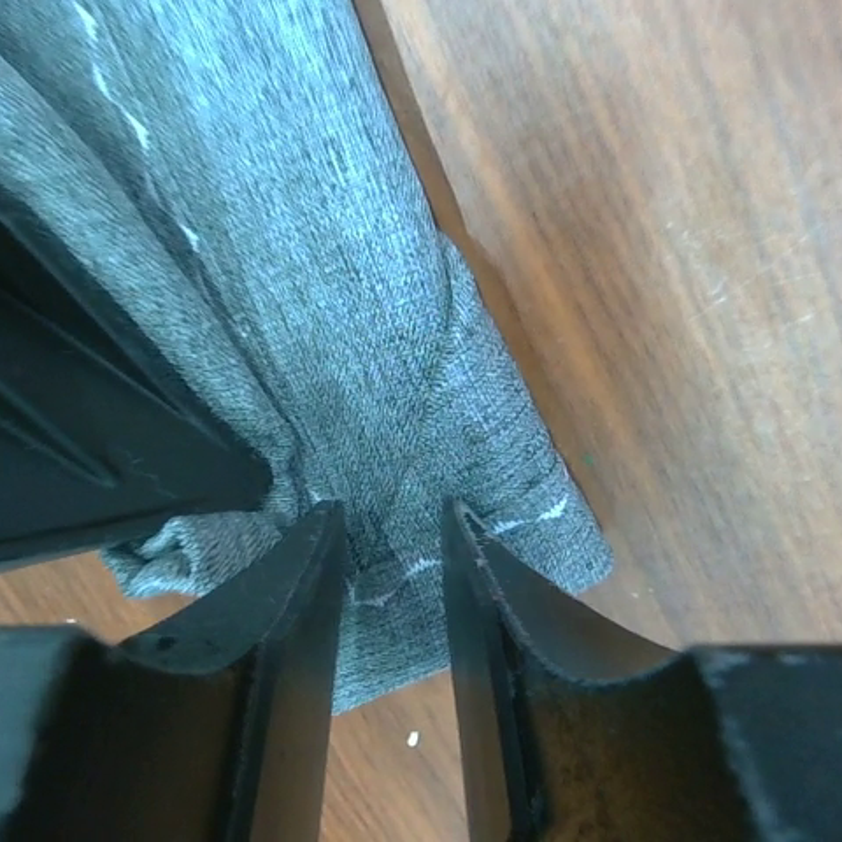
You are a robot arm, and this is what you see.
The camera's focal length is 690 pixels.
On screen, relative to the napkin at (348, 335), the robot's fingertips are lower.
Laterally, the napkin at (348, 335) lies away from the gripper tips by 0.9 cm to the left.
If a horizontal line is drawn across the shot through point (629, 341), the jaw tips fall below it.
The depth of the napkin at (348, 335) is 14.5 cm.
